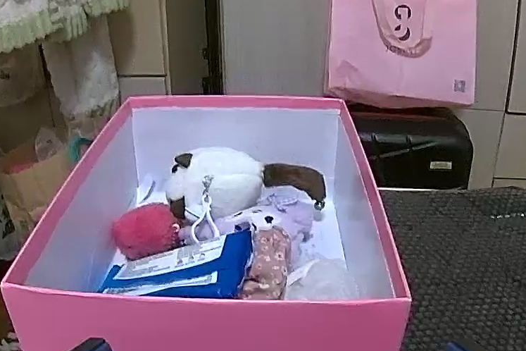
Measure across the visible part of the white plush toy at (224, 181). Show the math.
Physical size ≈ 13.7 cm
Edge pixels: (166, 186), (320, 174)
Size in the image = √((320 − 166)² + (186 − 174)²) = 154 px
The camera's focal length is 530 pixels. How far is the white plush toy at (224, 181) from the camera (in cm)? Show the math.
Depth = focal length × physical size ÷ size in the image = 530 × 13.7 ÷ 154 = 47.1 cm
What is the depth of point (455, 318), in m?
0.384
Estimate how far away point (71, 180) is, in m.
0.332
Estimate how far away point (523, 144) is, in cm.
125.6
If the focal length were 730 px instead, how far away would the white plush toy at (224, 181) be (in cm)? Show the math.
Depth = focal length × physical size ÷ size in the image = 730 × 13.7 ÷ 154 = 64.9 cm
